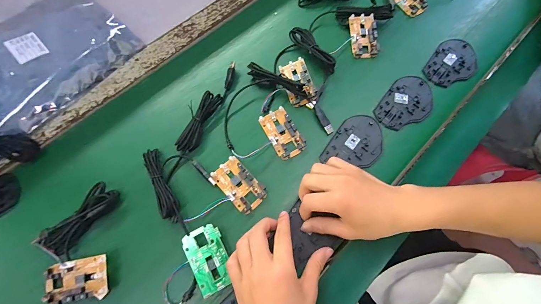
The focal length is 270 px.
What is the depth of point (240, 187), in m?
0.37
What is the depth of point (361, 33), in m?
0.45
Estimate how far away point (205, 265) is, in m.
0.33
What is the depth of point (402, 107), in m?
0.42
